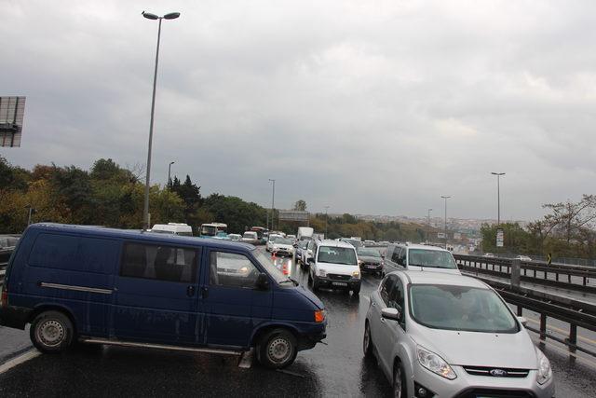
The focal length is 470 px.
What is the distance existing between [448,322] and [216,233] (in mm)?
53812

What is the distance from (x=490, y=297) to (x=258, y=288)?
10.7 ft

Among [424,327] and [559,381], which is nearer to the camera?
[424,327]

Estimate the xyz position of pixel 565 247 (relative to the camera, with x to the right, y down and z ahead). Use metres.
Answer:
(35.93, 6.50, 63.62)

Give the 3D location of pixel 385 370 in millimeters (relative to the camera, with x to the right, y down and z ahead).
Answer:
(1159, 2280, 6309)

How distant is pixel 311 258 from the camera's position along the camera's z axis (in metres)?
20.1

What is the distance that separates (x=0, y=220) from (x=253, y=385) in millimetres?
36966

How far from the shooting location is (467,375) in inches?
188

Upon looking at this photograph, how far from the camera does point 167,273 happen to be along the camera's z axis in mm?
6977

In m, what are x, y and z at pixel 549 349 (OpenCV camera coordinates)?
(4.87, 2.92, 9.17)

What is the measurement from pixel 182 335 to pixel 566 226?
67514mm

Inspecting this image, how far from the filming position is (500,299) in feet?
21.4

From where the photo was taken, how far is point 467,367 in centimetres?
485

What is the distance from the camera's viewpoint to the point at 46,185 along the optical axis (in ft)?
135

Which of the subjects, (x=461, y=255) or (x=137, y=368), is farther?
(x=461, y=255)

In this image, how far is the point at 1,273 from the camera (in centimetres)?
1530

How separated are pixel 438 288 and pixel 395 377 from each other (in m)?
1.46

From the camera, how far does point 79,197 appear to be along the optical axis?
3922 centimetres

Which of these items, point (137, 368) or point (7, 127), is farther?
point (7, 127)

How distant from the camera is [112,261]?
7.02 m

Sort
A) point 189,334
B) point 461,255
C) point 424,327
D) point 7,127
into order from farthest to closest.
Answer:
point 461,255 → point 7,127 → point 189,334 → point 424,327

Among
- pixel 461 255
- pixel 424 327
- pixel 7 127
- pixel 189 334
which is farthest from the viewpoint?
pixel 461 255

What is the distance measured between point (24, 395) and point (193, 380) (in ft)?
6.26
